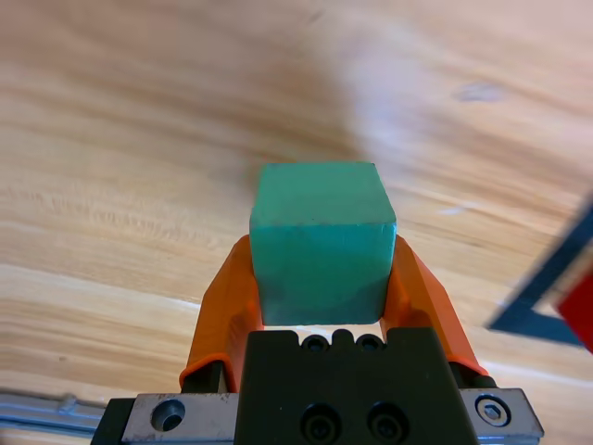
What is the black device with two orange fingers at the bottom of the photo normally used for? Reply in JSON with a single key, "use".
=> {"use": "gripping and holding objects"}
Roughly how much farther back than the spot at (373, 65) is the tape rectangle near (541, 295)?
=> About 2.5 inches.
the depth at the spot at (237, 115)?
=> About 5.8 inches.
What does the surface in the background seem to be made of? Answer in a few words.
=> Wood
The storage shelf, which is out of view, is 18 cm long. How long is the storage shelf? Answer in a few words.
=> 18 cm
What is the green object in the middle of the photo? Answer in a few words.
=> A green cube or block
